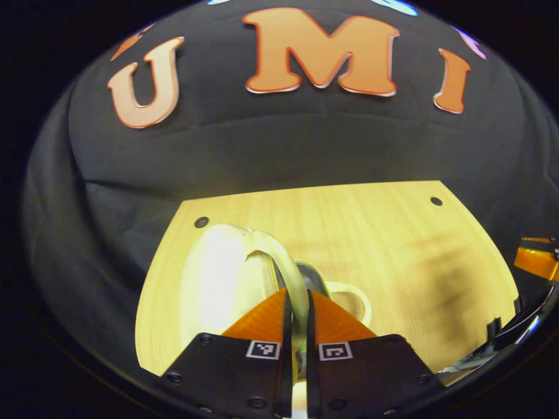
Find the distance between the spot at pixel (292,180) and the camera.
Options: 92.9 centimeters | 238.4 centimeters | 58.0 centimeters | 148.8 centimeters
58.0 centimeters
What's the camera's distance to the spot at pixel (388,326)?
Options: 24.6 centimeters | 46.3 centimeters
24.6 centimeters
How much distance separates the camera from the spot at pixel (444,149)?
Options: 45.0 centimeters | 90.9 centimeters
45.0 centimeters
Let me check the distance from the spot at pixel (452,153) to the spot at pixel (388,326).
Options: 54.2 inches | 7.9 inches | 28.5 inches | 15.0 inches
28.5 inches
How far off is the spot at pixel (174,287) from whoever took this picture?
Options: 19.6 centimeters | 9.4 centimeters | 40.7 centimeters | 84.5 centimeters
40.7 centimeters
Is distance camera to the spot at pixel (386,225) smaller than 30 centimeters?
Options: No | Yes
No
